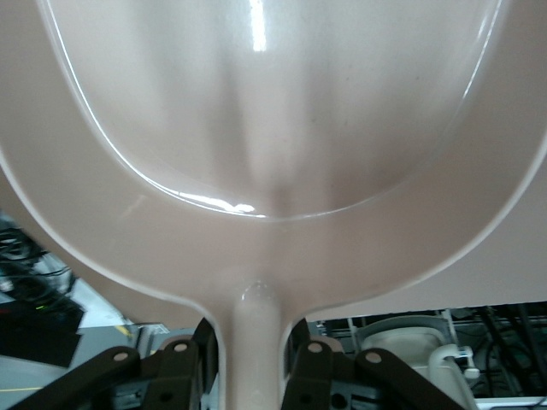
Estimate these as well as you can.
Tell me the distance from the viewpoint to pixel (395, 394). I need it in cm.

9.3 centimetres.

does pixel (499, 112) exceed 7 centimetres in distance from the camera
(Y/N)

Y.

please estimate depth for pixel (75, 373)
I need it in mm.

101 millimetres.

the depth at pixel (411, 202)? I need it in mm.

177 millimetres.

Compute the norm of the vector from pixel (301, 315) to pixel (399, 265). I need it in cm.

6.6 centimetres.

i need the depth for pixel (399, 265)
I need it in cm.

17.1 centimetres.

